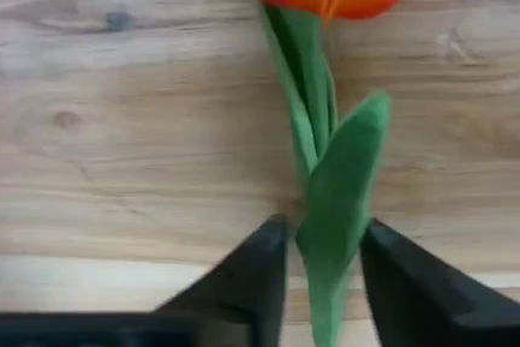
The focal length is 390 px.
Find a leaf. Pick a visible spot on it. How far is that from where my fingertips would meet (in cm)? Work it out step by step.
Where the fingertips would meet: pixel (328, 237), depth ≈ 11.0 cm
Leaf: pixel (330, 232), depth ≈ 9.5 cm
Forward = object depth − fingertip depth = 9.5 − 11.0 = -1.5 cm
Right of the fingertips ≈ -0.1 cm
Down from the fingertips ≈ -0.4 cm
Total distance = √(forward² + right² + down²) = √((-1.5)² + (-0.1)² + (-0.4)²) = 1.6 cm
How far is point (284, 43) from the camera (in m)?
0.077
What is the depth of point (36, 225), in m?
0.109
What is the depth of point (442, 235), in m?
0.110
